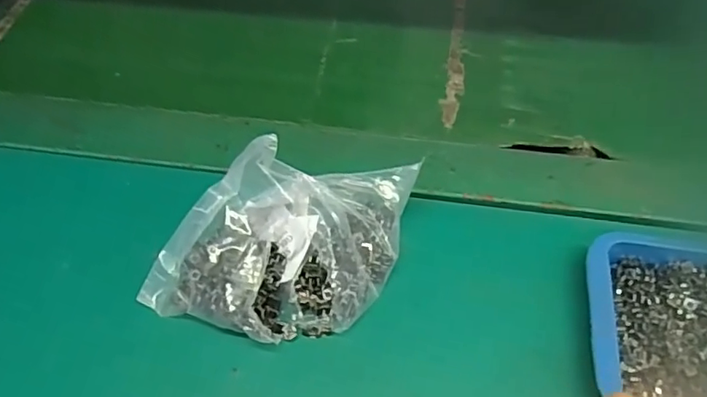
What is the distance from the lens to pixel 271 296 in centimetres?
33.9

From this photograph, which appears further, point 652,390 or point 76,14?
point 76,14

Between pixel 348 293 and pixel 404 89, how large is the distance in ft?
0.667

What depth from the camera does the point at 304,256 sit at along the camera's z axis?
0.343 metres

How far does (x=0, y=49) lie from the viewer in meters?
0.519

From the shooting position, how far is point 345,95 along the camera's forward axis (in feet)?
1.546

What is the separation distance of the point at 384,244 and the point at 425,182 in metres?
0.064

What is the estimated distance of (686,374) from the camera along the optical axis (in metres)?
0.303

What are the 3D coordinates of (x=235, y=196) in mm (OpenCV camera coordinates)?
(-70, -1, 341)

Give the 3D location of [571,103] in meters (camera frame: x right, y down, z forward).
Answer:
(0.174, -0.075, 0.458)

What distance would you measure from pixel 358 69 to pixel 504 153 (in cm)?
14.7

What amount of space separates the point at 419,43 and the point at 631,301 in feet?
0.919

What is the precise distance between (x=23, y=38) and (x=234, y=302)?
36.3 cm

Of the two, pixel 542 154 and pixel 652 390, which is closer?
pixel 652 390

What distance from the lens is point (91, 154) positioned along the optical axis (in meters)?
0.438

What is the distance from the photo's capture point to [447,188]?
396 millimetres

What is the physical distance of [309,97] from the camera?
470 millimetres

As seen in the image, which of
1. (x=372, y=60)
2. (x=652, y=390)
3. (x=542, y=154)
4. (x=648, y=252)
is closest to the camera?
(x=652, y=390)

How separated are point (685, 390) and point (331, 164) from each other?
0.251 m

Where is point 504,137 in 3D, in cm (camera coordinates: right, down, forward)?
(11.5, -4.7, 43.8)

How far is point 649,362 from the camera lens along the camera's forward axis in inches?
12.20

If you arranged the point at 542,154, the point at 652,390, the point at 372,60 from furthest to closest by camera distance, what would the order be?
the point at 372,60
the point at 542,154
the point at 652,390

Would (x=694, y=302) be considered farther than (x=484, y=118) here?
No
